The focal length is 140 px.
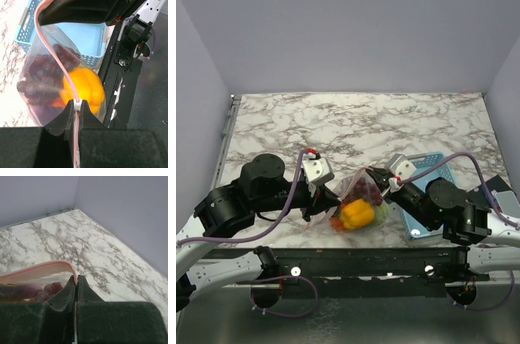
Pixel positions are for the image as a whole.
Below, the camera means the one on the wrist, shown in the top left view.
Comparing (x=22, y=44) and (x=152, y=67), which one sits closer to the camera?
(x=22, y=44)

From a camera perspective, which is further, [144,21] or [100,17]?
[144,21]

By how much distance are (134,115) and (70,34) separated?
0.400 m

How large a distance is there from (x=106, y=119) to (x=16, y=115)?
0.297 meters

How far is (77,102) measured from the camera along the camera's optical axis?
13.4cm

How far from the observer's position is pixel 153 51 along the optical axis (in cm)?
58.6

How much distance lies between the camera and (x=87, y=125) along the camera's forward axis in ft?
0.260

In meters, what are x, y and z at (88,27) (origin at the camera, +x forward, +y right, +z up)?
(0.585, 0.019, 0.239)

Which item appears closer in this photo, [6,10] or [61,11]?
[61,11]

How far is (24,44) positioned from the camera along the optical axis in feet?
1.472

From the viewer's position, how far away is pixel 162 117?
1.621 feet

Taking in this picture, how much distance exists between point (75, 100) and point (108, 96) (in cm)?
37.6

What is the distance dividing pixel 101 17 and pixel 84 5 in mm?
32

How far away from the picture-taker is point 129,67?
545 mm

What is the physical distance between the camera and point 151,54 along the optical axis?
579mm

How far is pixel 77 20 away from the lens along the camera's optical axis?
0.166 metres

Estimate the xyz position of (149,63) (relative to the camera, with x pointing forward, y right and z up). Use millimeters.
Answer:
(564, 272, 85)

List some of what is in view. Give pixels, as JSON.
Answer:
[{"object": "zip-top bag", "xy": [47, 39]}]
